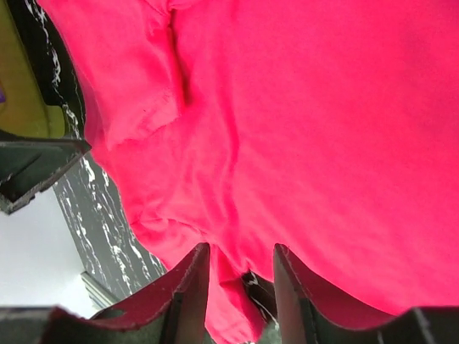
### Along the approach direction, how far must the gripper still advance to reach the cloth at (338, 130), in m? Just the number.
0.072

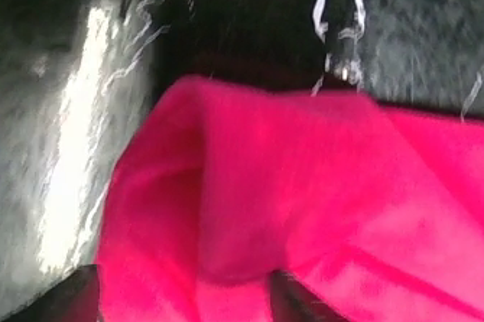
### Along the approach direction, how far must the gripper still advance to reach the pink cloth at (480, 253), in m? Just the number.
0.005

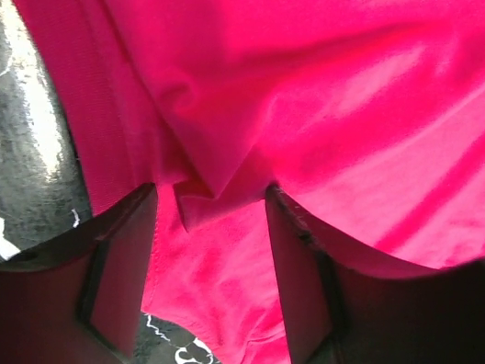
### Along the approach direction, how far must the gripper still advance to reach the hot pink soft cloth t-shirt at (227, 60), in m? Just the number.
0.024

